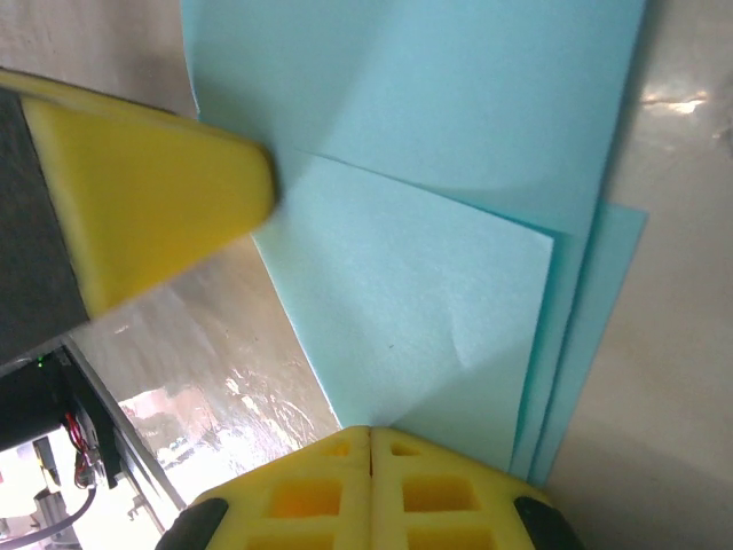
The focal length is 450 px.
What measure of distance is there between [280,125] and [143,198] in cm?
2.9

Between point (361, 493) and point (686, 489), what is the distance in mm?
41

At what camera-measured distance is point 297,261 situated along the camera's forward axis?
0.096 metres

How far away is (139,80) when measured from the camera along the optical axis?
0.427 ft

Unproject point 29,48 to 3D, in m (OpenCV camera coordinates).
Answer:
(-0.156, -0.107, 0.206)

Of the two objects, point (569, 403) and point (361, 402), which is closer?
point (569, 403)

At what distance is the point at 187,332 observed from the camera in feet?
0.510

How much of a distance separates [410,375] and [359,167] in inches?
1.47

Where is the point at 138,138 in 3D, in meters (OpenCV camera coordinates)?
(-0.037, -0.023, 0.072)

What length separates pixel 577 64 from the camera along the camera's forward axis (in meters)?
0.049

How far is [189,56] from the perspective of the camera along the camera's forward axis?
106 millimetres

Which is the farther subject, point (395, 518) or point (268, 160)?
point (268, 160)

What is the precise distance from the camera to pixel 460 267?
2.63 inches

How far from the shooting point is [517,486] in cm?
6.7

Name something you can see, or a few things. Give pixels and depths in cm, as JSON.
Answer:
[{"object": "layered paper", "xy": [458, 172], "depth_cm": 6.3}]

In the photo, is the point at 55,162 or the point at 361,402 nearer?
the point at 55,162

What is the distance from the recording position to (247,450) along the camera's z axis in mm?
144

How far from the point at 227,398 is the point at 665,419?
4.88 inches
